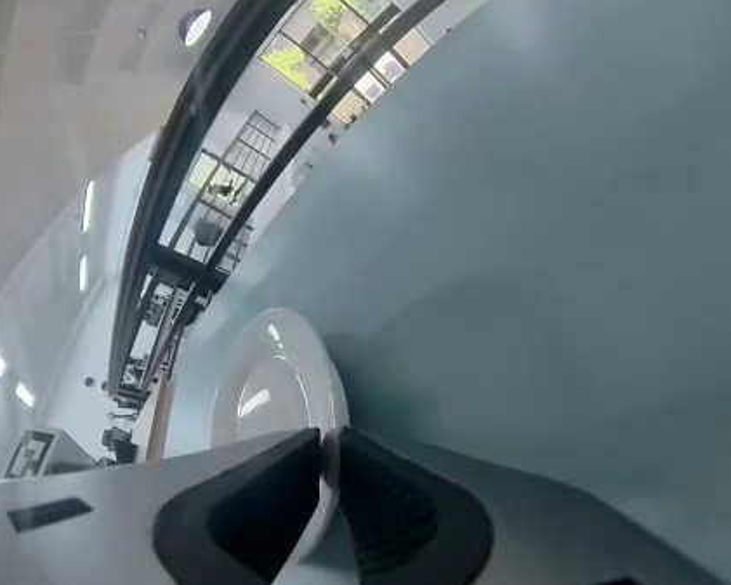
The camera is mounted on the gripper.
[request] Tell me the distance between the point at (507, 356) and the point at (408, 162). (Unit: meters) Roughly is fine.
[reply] About 0.20m apart.
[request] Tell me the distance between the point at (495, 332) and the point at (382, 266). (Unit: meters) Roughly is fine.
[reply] About 0.10m apart.
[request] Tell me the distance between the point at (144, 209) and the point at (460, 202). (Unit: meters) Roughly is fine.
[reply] About 0.65m apart.
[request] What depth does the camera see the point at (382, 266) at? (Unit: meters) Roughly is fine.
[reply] 0.21m from the camera.
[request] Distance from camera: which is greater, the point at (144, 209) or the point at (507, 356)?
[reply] Looks like the point at (144, 209).
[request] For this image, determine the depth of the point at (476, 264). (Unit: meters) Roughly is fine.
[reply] I'd say 0.15m.
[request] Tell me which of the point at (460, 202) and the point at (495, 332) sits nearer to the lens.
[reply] The point at (495, 332), it seems.
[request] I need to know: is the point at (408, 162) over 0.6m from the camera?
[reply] nope
